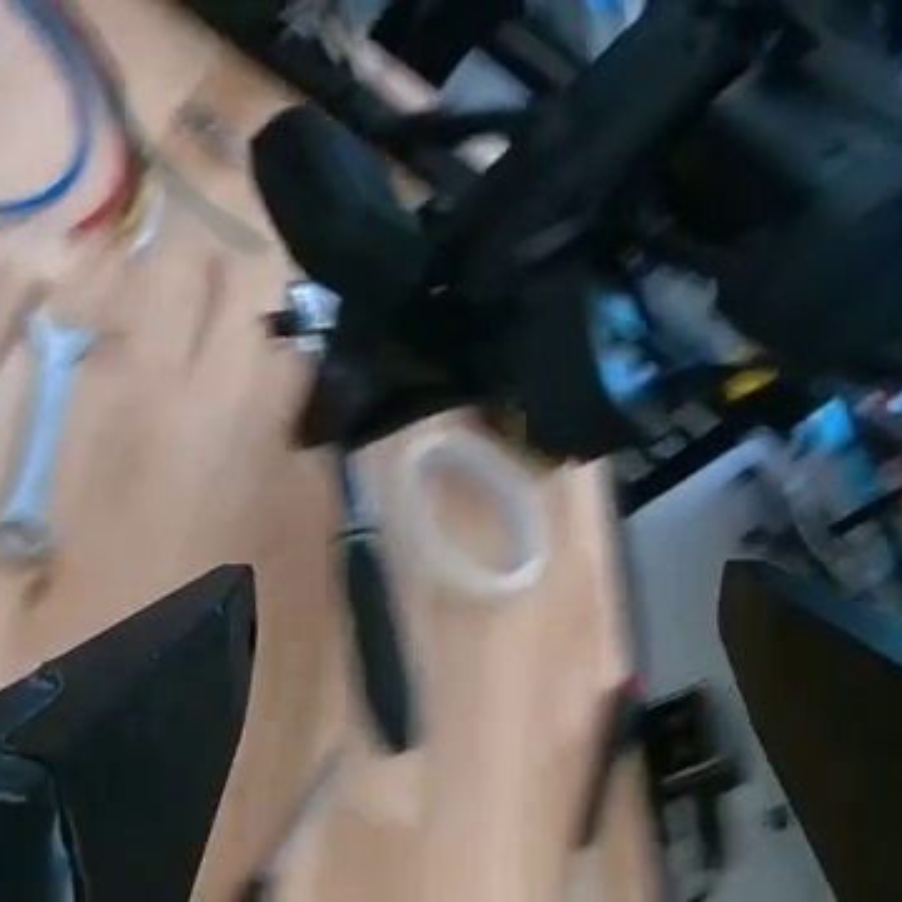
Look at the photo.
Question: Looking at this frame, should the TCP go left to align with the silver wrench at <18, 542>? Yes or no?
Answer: Yes

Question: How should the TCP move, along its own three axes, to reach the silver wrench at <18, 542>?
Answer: Left: 15.3 centimetres; down: 7.3 centimetres; forward: 16.7 centimetres

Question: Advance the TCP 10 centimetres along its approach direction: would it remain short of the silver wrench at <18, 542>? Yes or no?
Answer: Yes

